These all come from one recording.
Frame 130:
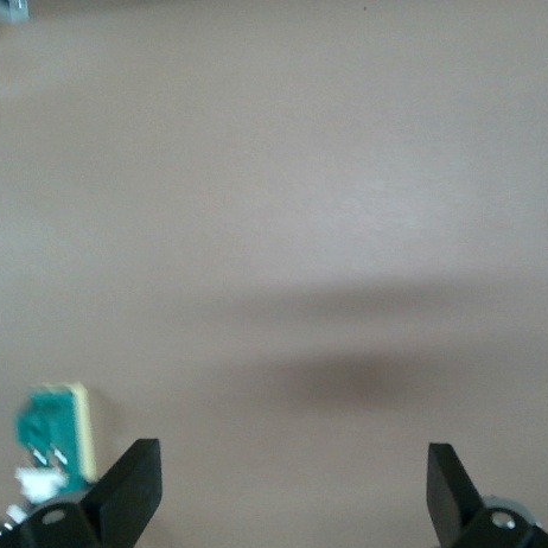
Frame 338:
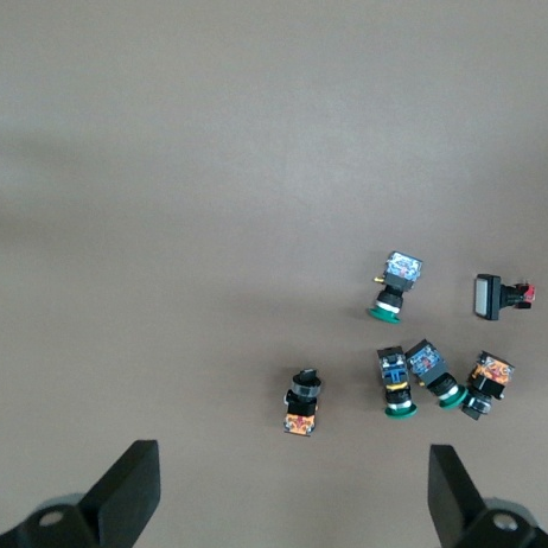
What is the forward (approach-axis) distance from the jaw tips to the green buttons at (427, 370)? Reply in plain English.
About 355 millimetres, forward only.
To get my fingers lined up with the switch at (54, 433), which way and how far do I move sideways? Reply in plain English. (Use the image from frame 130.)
Probably 244 millimetres to the left.
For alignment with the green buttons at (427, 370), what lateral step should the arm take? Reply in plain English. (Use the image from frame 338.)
My estimate is 127 millimetres to the right.
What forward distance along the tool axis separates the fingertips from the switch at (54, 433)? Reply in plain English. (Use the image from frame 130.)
253 millimetres forward.
